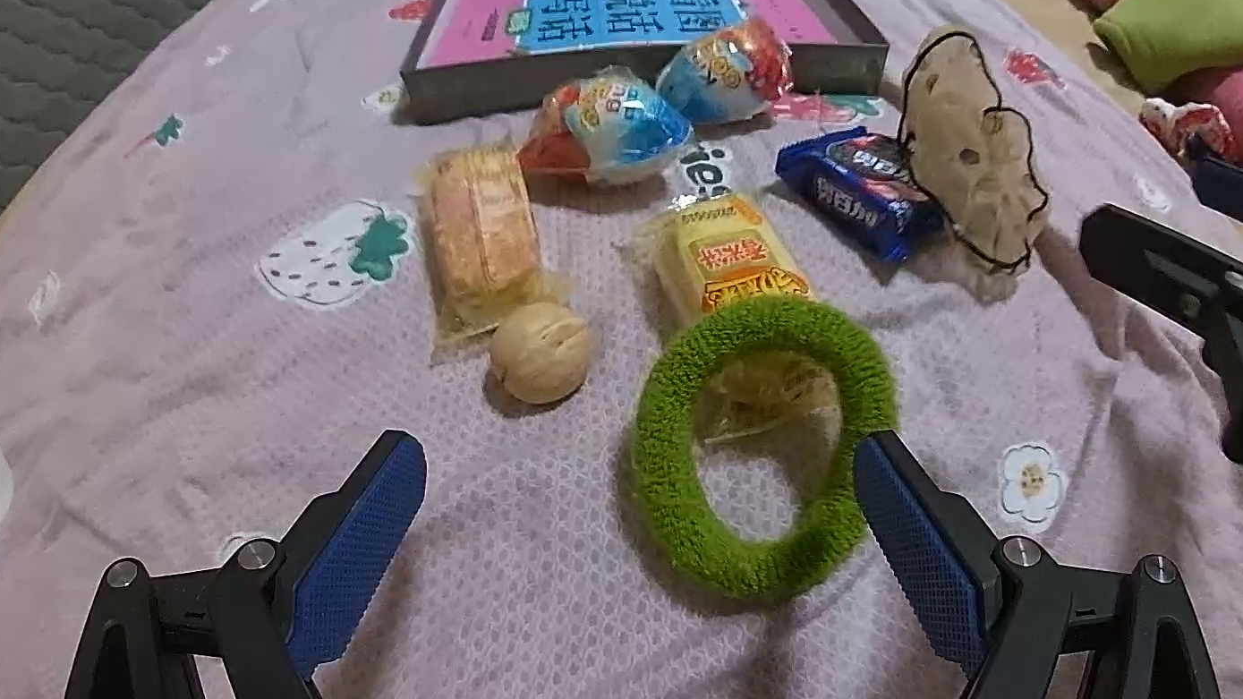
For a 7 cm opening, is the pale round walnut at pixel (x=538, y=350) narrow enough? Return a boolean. true
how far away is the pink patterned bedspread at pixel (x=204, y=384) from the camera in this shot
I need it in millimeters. roughly 173 mm
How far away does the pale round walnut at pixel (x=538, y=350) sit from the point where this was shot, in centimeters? roughly 17.4 cm
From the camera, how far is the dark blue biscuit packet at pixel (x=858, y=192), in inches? roughly 8.4 in
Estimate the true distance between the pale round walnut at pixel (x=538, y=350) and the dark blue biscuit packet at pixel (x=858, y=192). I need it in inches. roughly 5.5 in
